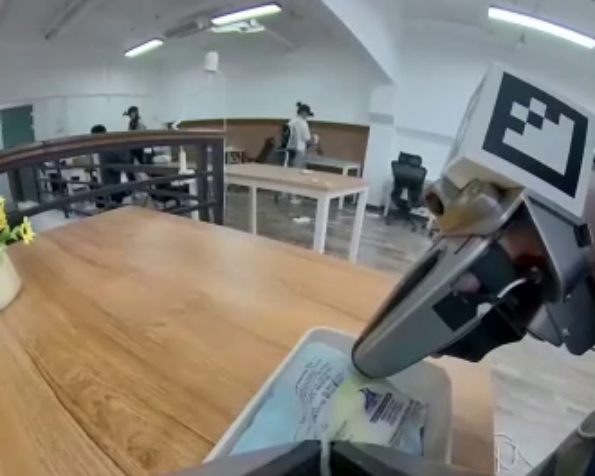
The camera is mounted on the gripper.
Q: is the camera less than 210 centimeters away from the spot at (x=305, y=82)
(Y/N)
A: N
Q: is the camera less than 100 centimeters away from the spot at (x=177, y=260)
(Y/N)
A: Y
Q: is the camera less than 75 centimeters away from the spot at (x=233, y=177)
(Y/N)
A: N
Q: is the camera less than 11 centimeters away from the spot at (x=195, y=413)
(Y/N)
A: N
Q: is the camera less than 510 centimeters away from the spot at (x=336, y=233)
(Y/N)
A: Y
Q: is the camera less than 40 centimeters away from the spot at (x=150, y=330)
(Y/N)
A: Y
